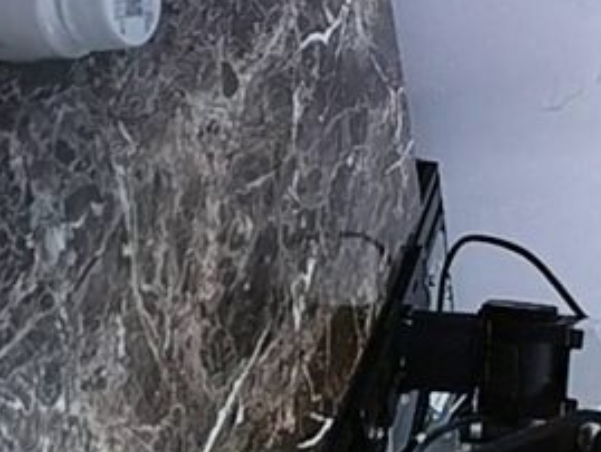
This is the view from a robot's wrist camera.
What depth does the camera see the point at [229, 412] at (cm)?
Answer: 34.1 cm.
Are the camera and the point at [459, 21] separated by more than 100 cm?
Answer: No
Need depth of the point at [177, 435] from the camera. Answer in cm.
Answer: The camera is 29.9 cm from the point at [177, 435].
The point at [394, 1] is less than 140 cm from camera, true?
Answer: Yes
